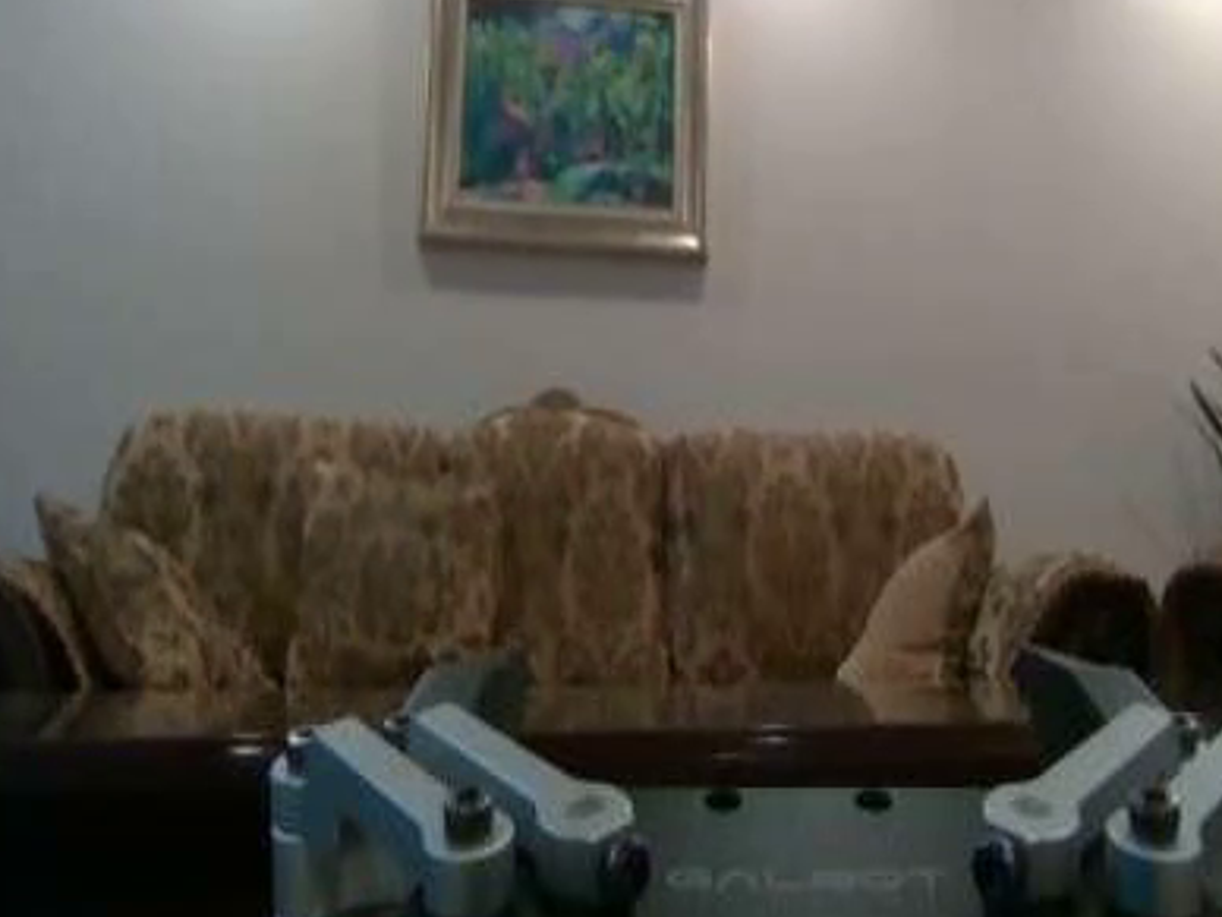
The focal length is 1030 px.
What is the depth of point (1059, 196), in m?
3.136
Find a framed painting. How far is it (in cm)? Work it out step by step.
Position in the image: (568, 67)
Endpoints: (428, 96), (704, 113)
Apparent size = √((704 − 428)² + (113 − 96)²) = 277 px
True size ≈ 77.8 cm
Depth = focal length × true size / apparent size = 1030 × 77.8 / 277 = 289.3 cm
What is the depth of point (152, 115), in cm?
271.2
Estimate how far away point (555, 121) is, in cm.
289.9
